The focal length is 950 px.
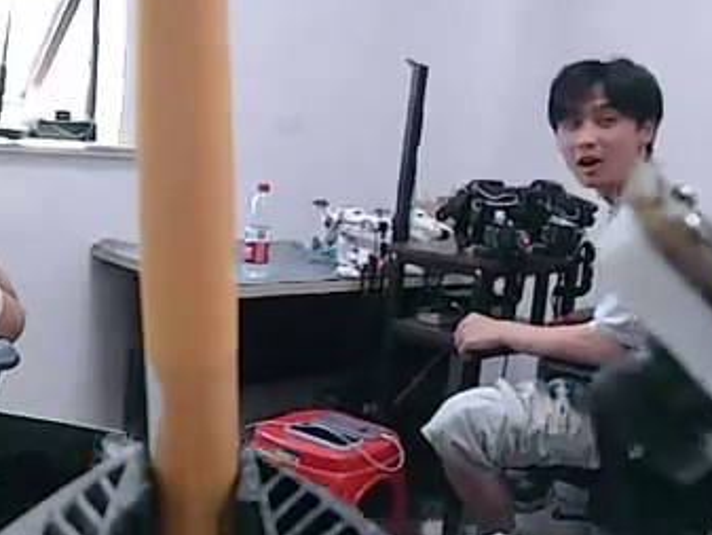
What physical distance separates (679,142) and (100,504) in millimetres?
3136

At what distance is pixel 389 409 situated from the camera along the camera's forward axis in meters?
2.864

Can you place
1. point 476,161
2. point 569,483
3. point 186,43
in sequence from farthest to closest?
point 476,161, point 569,483, point 186,43

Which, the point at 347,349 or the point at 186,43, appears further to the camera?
the point at 347,349

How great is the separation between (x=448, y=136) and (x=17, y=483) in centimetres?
218.8

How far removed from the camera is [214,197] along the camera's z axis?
10.9 cm

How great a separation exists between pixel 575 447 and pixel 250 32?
1.475 m

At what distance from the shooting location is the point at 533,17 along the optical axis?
133.58 inches

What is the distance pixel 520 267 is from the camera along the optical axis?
2629 mm

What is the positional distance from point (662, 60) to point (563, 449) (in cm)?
142.8

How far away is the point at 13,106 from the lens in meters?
2.437

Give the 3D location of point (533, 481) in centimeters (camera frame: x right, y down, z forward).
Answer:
(41.7, 50.8, 234.2)

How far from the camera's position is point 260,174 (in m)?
2.923

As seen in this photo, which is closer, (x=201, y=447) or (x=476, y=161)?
(x=201, y=447)

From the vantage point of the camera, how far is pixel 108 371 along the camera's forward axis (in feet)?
8.679

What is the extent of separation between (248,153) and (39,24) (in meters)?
0.731

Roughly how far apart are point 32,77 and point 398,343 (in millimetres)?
1283

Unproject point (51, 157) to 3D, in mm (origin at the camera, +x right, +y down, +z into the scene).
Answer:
(-796, -290, 2436)

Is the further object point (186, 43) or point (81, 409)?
point (81, 409)

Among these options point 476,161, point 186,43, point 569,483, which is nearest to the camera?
point 186,43

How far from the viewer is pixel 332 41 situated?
302.2 cm

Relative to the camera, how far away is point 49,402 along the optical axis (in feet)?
8.319

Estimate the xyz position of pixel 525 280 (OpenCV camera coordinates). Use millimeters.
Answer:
(466, 36, 2750)
